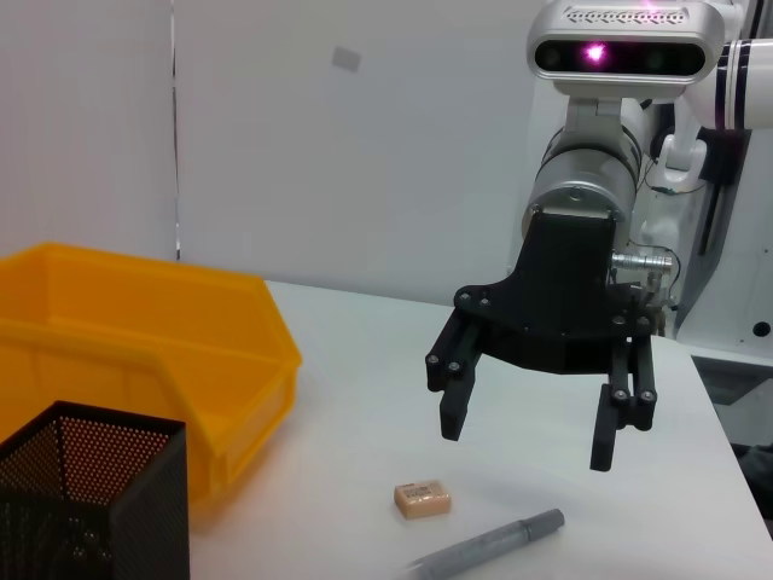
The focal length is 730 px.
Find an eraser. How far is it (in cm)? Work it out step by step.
Position in the image: (422, 498)
Endpoints: (395, 503), (449, 495)
Span in the image = sqrt((449 - 395)^2 + (503 - 495)^2) = 55 px
Real span ≈ 3.6 cm
Distance from the camera = focal length * real span / span in the image = 730 * 3.6 / 55 = 47.8 cm
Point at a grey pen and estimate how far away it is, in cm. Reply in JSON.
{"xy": [489, 547], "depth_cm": 44.6}
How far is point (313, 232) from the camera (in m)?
0.875
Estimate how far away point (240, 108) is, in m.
0.844
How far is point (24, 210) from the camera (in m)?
0.623
